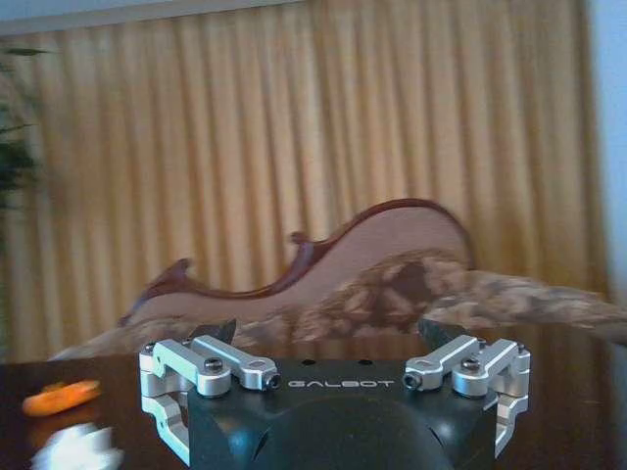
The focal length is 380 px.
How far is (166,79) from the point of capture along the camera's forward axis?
2.335 metres

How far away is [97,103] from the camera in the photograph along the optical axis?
2356 millimetres

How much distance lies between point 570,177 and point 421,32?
124.3 cm

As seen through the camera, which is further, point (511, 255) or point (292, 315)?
point (511, 255)

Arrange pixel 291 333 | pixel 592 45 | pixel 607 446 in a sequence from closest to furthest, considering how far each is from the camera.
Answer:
pixel 607 446, pixel 291 333, pixel 592 45

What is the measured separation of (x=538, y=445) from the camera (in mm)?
322

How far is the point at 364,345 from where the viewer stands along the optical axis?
60.4 centimetres

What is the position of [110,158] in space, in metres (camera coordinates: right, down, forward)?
(-1.234, -0.491, 2.365)

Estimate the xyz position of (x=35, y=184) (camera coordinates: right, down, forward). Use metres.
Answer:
(-1.469, -0.283, 2.040)

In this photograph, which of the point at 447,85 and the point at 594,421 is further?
the point at 447,85

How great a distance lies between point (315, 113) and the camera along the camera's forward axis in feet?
7.456

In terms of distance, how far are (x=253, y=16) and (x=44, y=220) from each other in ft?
5.941

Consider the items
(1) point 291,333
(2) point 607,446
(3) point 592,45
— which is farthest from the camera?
(3) point 592,45

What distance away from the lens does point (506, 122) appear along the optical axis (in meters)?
2.267

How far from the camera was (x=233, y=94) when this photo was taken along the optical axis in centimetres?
231.9

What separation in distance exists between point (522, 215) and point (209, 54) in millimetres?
2112

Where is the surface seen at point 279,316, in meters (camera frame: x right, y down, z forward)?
(-0.126, 0.341, 1.640)

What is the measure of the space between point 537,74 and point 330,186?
140.2cm

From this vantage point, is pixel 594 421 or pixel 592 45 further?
pixel 592 45

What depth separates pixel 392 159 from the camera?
2317 millimetres

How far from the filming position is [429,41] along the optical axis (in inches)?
90.13

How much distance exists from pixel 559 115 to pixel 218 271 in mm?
2254

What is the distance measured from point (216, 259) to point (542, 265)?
1.953m
